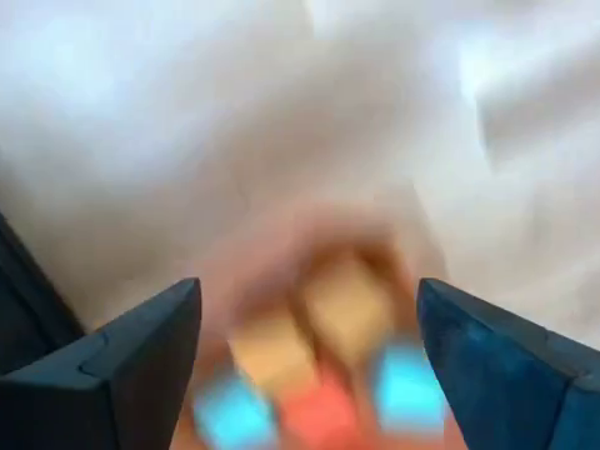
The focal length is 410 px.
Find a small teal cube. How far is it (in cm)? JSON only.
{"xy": [233, 413], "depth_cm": 19.4}
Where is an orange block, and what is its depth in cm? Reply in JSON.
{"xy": [350, 301], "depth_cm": 18.3}
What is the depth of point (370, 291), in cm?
18.6
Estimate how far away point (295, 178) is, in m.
0.19
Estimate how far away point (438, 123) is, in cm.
18.7
